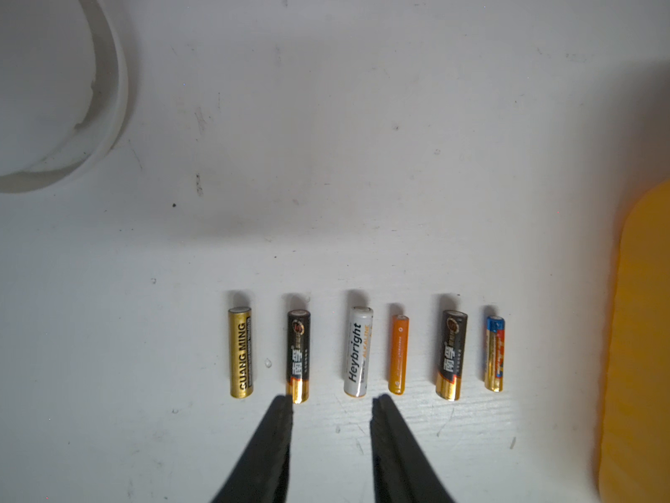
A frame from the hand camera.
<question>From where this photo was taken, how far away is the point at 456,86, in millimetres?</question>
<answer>171 millimeters</answer>
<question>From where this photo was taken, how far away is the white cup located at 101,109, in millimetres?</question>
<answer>147 millimeters</answer>
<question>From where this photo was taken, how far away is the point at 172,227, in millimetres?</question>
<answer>170 millimeters</answer>
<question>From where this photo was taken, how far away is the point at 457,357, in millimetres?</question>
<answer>168 millimeters</answer>
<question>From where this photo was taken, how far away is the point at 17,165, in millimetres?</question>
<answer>136 millimeters</answer>
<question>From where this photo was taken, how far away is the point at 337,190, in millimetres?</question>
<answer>172 millimeters</answer>
